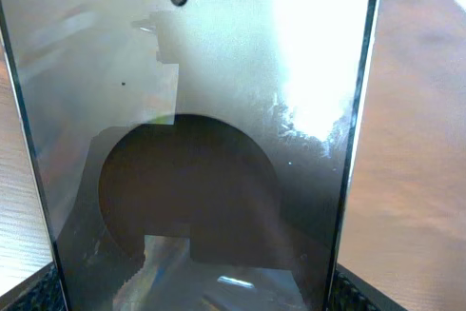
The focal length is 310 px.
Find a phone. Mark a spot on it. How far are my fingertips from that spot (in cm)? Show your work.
Where the fingertips would meet: pixel (200, 279), depth: about 9.5 cm
Phone: pixel (189, 97), depth: about 7.2 cm
Ahead = object depth - fingertip depth = 7.2 - 9.5 = -2.3 cm
Right of the fingertips: about -0.2 cm
Down from the fingertips: about -5.1 cm
Total distance = sqrt(ahead^2 + right^2 + down^2) = sqrt((-2.3)^2 + (-0.2)^2 + (-5.1)^2) = 5.6 cm
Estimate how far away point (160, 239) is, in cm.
8.3
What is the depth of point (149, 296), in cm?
9.0
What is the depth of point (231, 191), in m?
0.078
